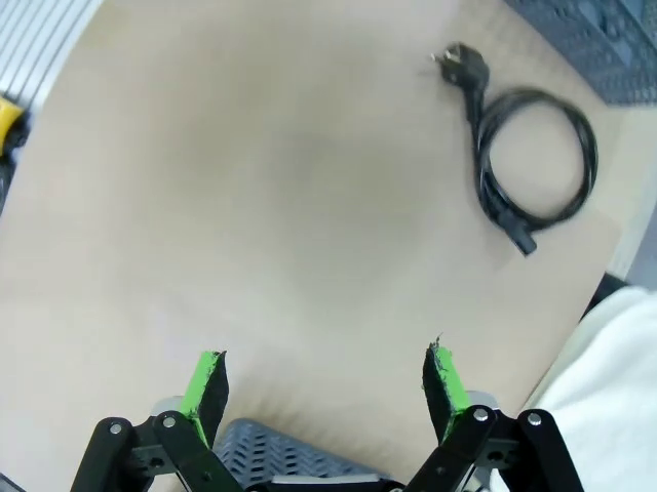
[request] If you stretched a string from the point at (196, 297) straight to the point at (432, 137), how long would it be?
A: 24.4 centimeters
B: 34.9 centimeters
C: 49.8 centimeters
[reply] A
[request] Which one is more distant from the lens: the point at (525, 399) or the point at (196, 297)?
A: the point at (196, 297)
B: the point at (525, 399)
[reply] B
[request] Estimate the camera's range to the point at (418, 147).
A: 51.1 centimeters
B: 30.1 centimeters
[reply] B
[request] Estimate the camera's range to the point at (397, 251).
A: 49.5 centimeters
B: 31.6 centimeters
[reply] B
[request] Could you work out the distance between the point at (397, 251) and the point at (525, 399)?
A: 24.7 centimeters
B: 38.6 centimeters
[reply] A
